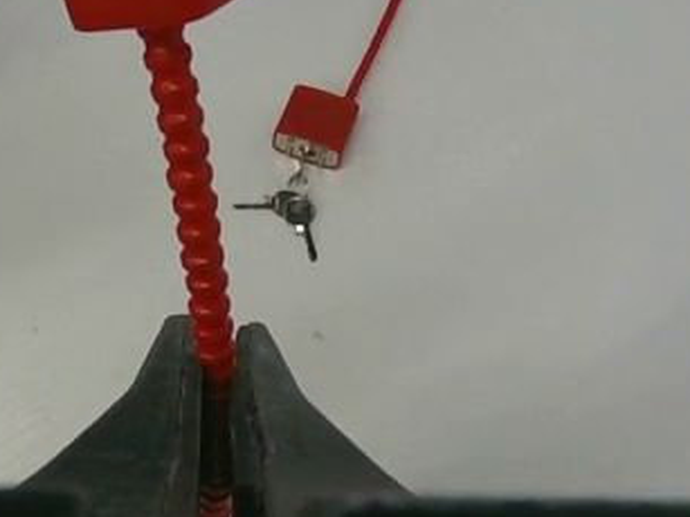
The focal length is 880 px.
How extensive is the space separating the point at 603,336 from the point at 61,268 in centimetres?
24.0

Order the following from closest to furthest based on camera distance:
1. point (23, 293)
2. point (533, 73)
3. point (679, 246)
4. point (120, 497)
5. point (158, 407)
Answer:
point (120, 497) < point (158, 407) < point (23, 293) < point (679, 246) < point (533, 73)

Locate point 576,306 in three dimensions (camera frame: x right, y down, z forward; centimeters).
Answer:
(9.9, 2.1, 39.9)

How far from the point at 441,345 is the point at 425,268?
0.04m

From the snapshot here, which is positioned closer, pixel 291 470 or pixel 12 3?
pixel 291 470

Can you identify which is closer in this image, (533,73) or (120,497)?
(120,497)

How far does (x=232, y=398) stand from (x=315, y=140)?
0.31m

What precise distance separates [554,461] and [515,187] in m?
0.13

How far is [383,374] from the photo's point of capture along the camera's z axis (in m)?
0.38

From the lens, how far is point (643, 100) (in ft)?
1.47

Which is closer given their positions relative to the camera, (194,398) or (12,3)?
(194,398)

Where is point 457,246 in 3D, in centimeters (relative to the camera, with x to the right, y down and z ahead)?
(5.0, -0.6, 40.8)

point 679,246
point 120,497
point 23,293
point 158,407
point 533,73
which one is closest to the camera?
point 120,497

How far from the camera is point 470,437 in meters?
0.37

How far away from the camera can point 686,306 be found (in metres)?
0.40

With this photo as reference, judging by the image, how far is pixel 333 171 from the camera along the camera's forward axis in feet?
1.38

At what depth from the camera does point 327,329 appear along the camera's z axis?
0.39 meters

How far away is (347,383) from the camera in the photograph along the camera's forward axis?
1.237ft

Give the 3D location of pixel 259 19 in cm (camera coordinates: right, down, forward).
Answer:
(-4.5, -12.6, 45.9)

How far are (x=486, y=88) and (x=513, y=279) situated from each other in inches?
4.07

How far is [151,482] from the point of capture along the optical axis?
7.9 centimetres

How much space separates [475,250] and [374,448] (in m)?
0.10

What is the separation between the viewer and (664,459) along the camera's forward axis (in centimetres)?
37.3
